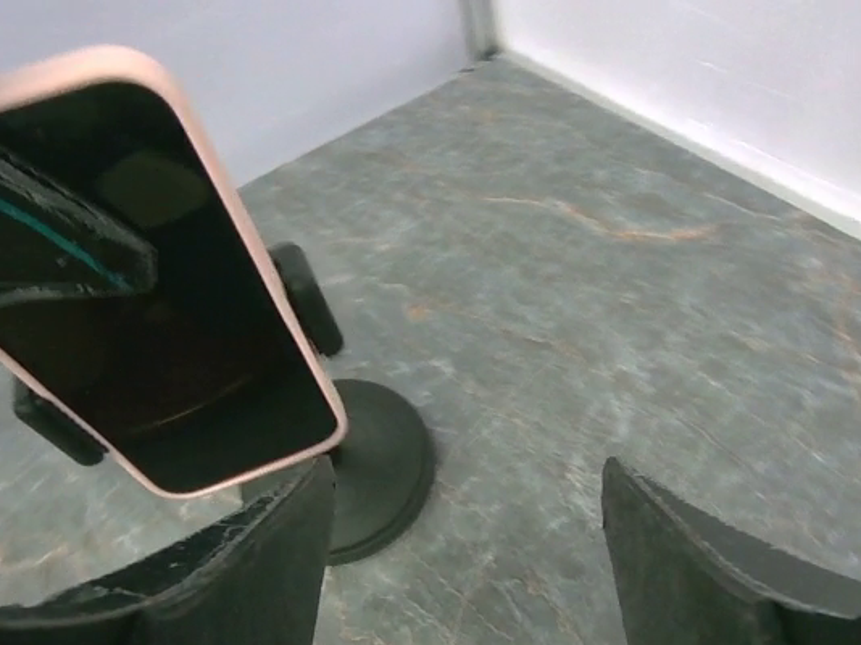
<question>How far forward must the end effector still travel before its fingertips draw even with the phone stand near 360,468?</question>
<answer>The approach depth from the fingertips to the phone stand near 360,468 is about 11.3 centimetres.</answer>
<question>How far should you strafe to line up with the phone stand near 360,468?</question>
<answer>In the left-right direction, the phone stand near 360,468 is displaced from the claw by 6.2 centimetres left.</answer>
